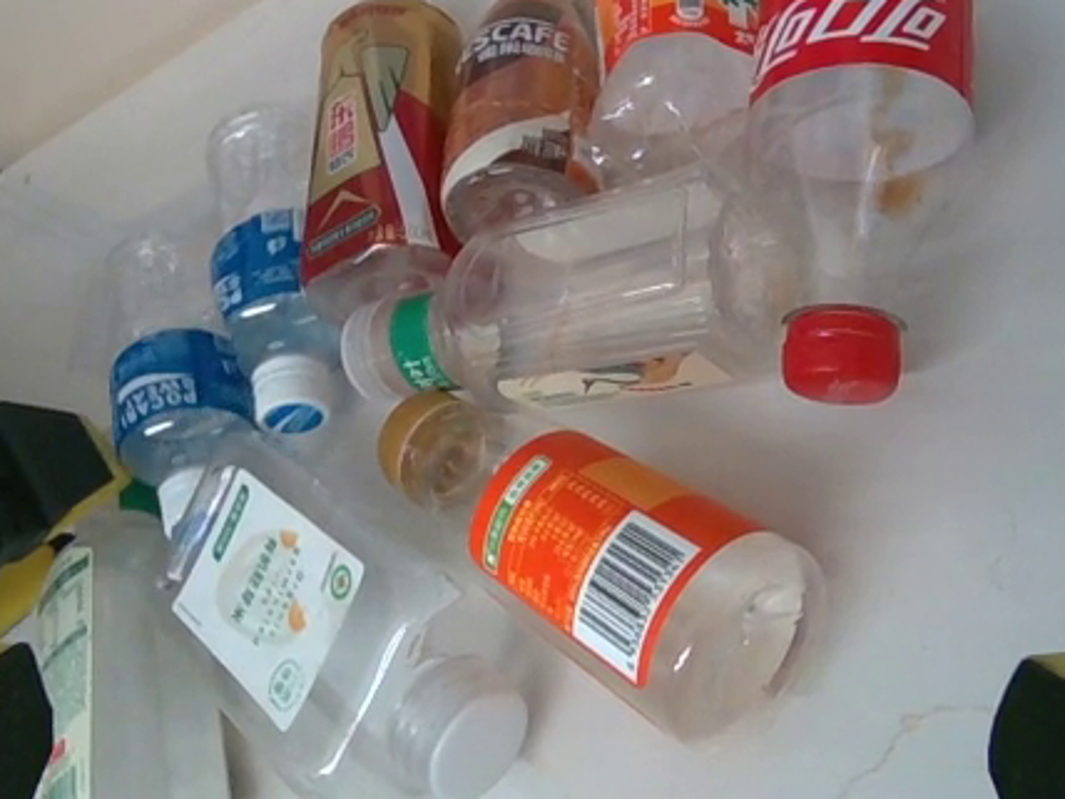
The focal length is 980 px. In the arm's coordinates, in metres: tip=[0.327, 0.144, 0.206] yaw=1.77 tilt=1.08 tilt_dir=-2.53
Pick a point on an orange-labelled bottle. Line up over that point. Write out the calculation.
Orange-labelled bottle: at (635, 571)
Where the gripper would land: (1005, 786)
Offset right in the picture: about -0.061 m
Offset up in the picture: about 0.048 m
Picture right, in the arm's axes = (cos(yaw), sin(yaw)) = (cos(1.77), sin(1.77)) = (-0.198, 0.980)
Picture up, in the arm's axes = (-sin(yaw), cos(yaw)) = (-0.980, -0.198)
Move = offset right * picture right + offset up * picture up = -0.061 * (-0.198, 0.980) + 0.048 * (-0.980, -0.198) = (-0.035, -0.069) m
Target = tip + move = (0.327, 0.144) + (-0.035, -0.069) = (0.292, 0.075) m
Distance to move = sqrt((-0.035)^2 + (-0.069)^2) = 0.077 m
Already lined up (within 0.02 m)? 0.077 >= 0.02, so no
